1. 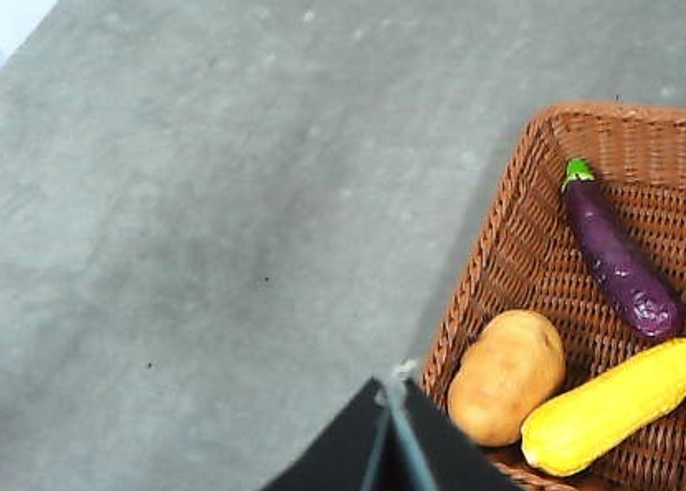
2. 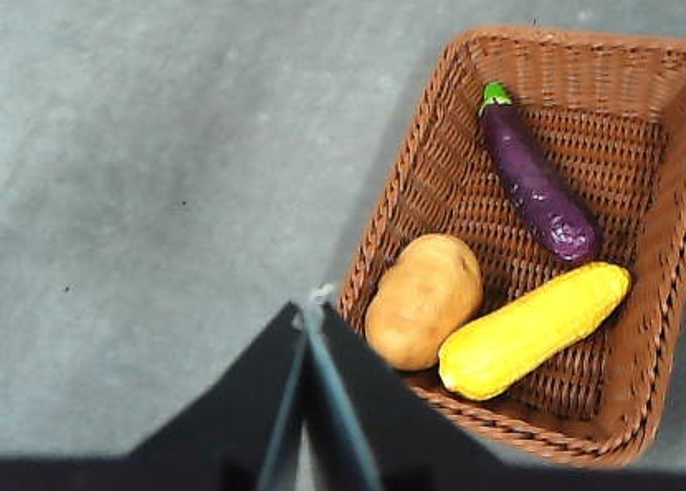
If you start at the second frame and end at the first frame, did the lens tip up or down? up
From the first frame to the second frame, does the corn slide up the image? yes
